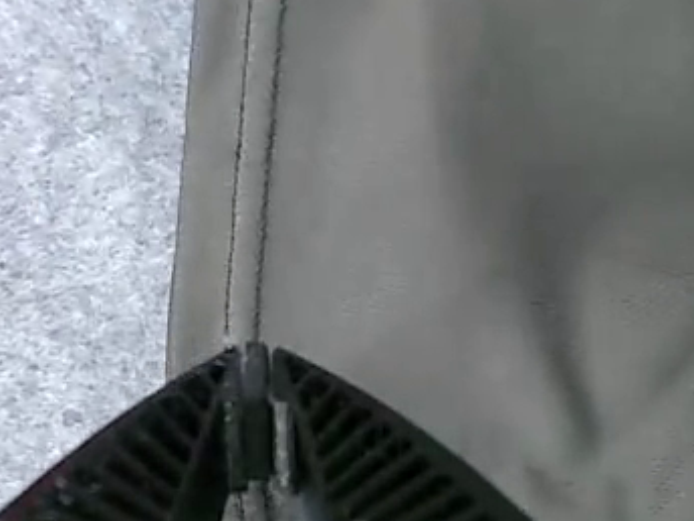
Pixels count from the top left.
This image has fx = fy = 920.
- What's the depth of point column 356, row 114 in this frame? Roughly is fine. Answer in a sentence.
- The depth of point column 356, row 114 is 19 centimeters.
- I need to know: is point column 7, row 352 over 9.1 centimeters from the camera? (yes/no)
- yes
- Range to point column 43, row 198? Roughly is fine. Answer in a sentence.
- From the lens, point column 43, row 198 is about 20 centimeters away.
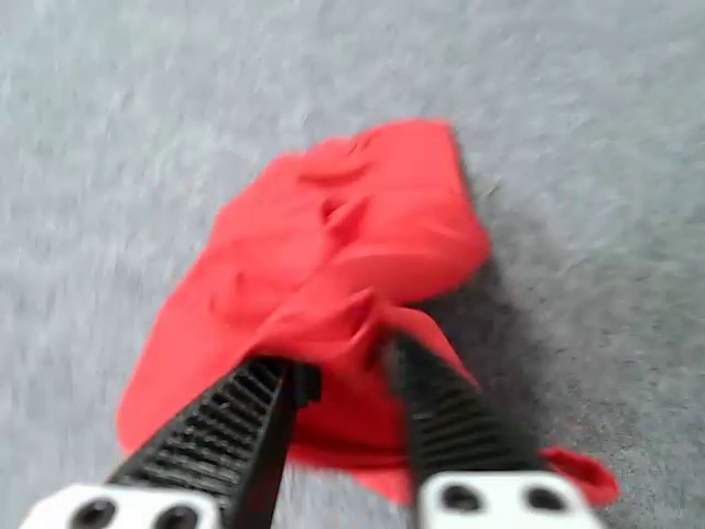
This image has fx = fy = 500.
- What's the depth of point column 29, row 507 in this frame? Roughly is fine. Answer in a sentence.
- The depth of point column 29, row 507 is 33 centimeters.
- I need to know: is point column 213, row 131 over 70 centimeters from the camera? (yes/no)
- no
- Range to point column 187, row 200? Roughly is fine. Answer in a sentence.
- From the lens, point column 187, row 200 is about 37 centimeters away.
